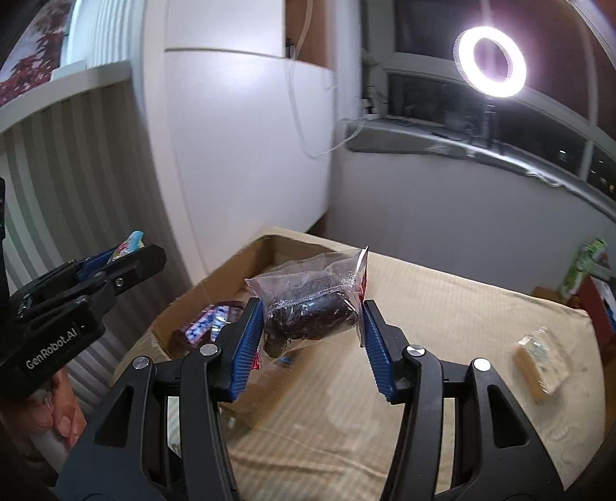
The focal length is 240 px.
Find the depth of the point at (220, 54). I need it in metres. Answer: The depth is 0.273 m.
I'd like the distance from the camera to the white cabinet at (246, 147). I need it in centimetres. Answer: That's 41.6 cm.
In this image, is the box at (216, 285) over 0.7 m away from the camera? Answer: no
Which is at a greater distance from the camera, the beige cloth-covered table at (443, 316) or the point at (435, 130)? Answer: The point at (435, 130) is more distant.
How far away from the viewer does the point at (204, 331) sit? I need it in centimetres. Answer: Depth: 27.0 cm.
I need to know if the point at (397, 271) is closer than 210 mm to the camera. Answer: no
